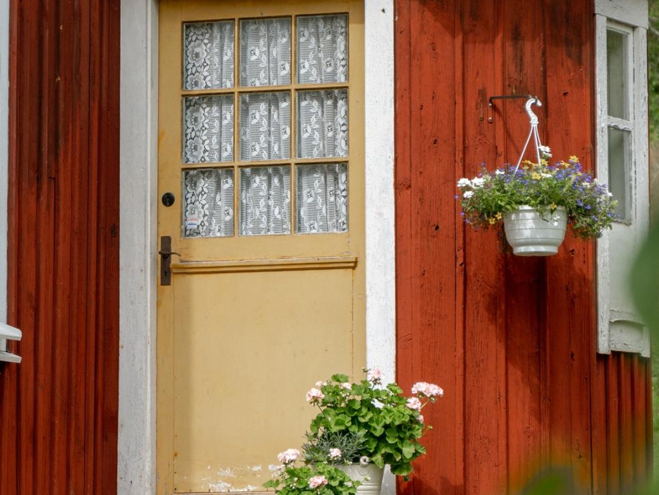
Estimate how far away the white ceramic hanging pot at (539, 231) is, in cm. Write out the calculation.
Edge pixels: (504, 230), (566, 230)
Physical size ≈ 23.2 cm
Apparent size = 566 − 504 = 62 px
Focal length ≈ 2530 px
Depth = focal length × physical size ÷ apparent size = 2530 × 23.2 ÷ 62 = 946.7 cm
